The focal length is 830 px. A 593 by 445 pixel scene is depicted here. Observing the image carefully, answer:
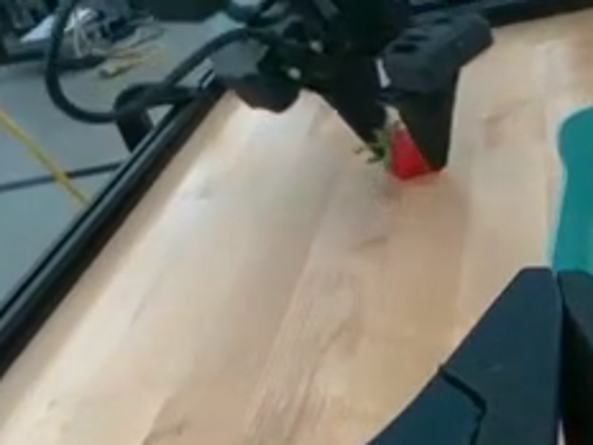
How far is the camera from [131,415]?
0.43 meters

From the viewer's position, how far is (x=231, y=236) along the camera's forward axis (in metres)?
0.55

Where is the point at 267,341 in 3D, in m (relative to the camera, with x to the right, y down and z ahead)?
(-0.012, 0.060, 0.439)

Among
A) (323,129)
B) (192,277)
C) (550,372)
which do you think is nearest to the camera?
(550,372)

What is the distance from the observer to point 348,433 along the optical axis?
1.179 feet

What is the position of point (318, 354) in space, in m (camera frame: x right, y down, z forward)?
(0.012, 0.063, 0.413)

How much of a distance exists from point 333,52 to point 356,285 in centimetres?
13.3

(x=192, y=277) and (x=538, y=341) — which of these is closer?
(x=538, y=341)

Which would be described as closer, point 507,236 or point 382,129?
point 507,236

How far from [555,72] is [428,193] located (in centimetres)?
16.7

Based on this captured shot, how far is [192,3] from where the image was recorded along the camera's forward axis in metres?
0.43

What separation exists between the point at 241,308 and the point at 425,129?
0.475 feet

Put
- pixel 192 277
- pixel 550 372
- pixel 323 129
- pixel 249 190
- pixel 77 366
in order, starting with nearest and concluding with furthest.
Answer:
pixel 550 372
pixel 77 366
pixel 192 277
pixel 249 190
pixel 323 129

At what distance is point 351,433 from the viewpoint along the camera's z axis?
36.0 centimetres

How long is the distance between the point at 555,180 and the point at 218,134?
32.1 cm

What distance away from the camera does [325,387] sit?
39.1 centimetres

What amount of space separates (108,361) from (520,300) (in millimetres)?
405

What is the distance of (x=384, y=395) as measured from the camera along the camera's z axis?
0.37m

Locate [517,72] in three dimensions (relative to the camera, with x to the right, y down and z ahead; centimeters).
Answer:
(16.9, -11.5, 61.3)

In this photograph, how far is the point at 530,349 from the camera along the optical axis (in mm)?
78

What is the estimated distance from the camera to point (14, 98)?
430.7 cm

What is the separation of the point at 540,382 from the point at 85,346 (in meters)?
0.45

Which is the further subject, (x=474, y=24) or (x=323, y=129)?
(x=323, y=129)
